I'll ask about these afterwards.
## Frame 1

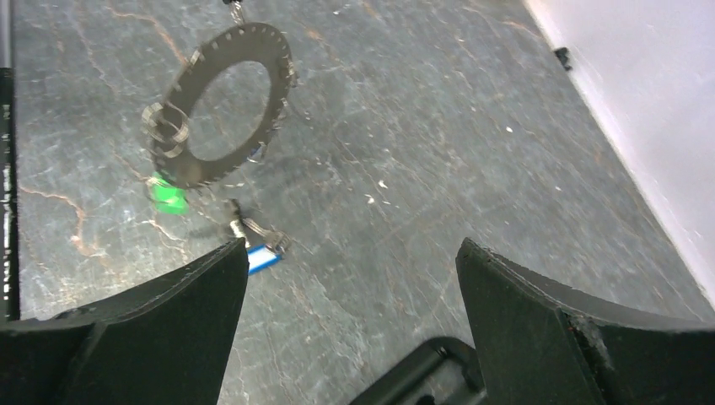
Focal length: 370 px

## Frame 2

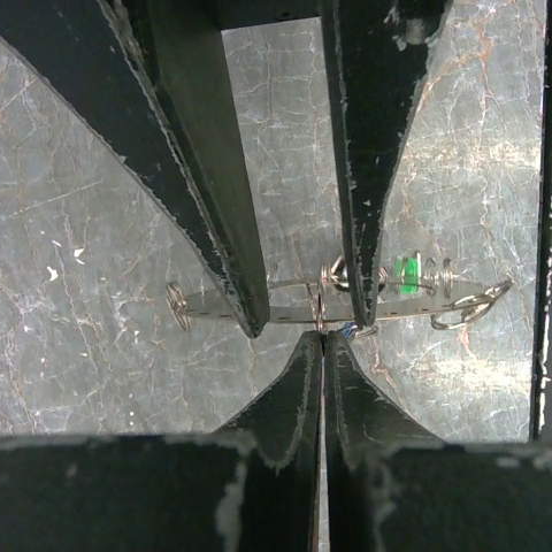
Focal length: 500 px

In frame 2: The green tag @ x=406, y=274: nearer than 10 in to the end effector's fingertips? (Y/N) Y.
